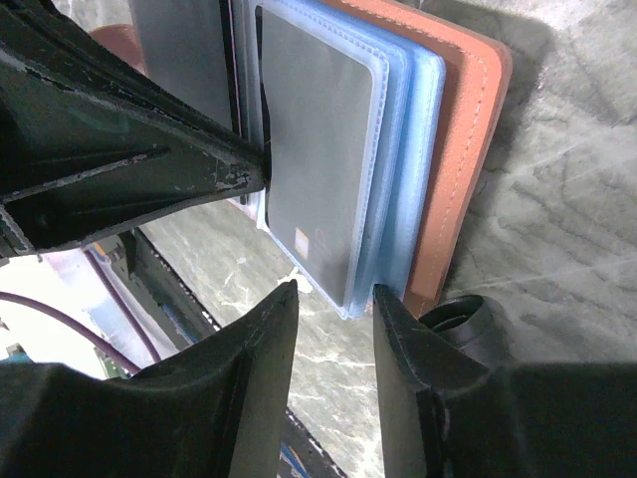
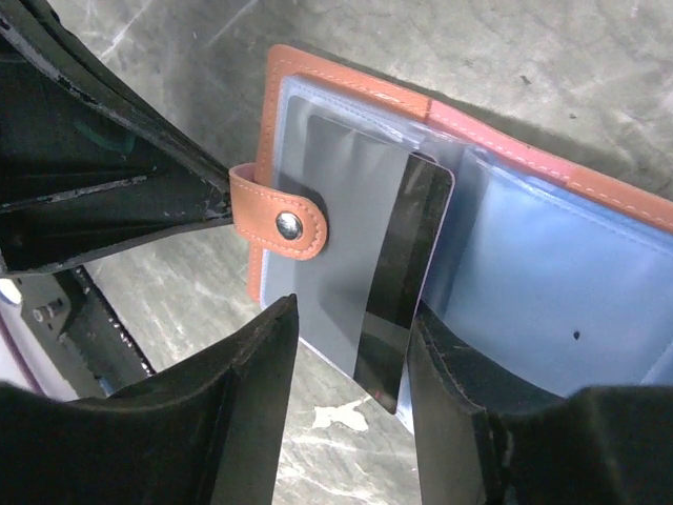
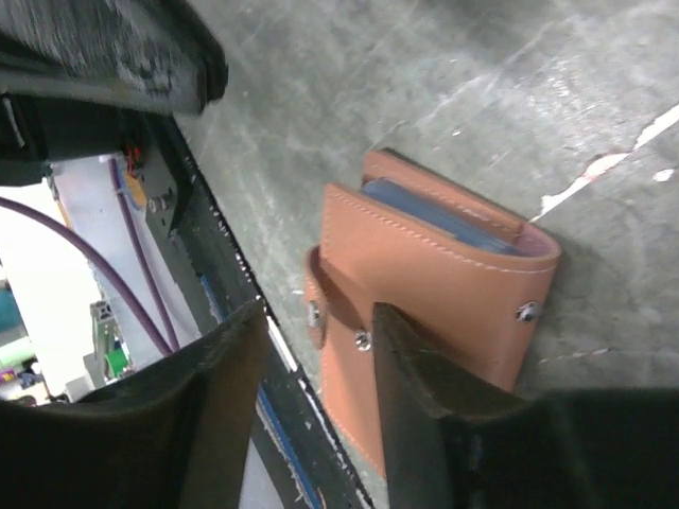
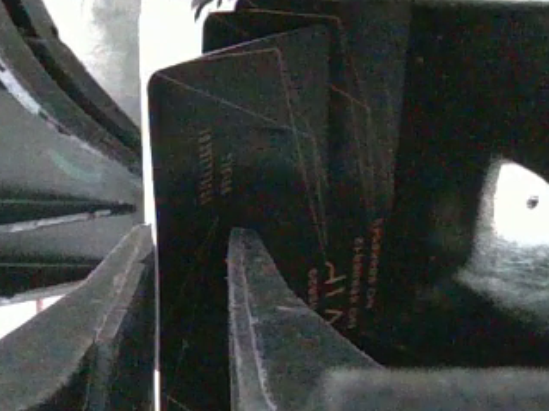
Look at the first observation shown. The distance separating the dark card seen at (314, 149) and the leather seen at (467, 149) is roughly 4.9 centimetres.
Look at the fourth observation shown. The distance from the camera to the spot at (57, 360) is 8.1 centimetres.
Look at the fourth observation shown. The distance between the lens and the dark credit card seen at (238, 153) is 14.3 centimetres.
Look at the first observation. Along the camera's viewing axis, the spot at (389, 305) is 11.6 centimetres out.
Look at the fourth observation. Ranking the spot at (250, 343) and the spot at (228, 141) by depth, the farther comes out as the spot at (228, 141).
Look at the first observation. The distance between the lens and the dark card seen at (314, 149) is 13.0 centimetres.
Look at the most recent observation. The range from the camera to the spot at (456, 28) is 16.9 centimetres.
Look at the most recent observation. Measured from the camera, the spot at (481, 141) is 17.4 centimetres away.
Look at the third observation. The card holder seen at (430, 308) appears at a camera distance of 13.2 centimetres.
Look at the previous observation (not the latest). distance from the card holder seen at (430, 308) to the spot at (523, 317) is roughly 2.6 centimetres
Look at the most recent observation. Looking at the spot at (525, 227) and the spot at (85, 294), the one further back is the spot at (525, 227).
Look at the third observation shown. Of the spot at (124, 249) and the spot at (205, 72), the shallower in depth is the spot at (205, 72).
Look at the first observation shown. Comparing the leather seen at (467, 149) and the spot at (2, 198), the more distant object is the spot at (2, 198).
